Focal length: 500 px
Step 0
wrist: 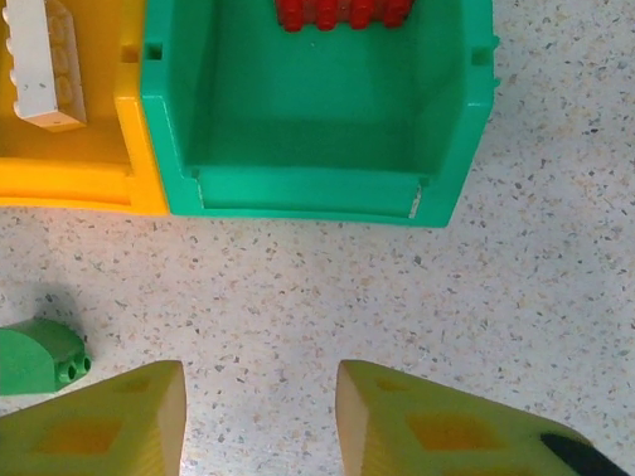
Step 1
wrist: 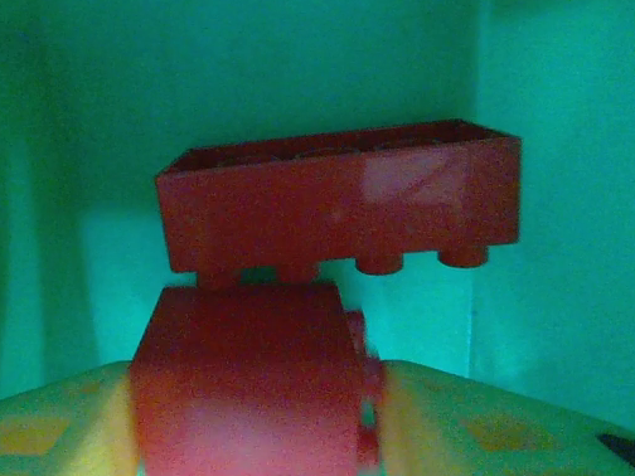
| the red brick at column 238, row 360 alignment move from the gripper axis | 0.4cm to the left / 1.0cm up |
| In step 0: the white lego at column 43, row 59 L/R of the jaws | Left |
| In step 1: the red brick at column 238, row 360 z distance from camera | 8.5cm |
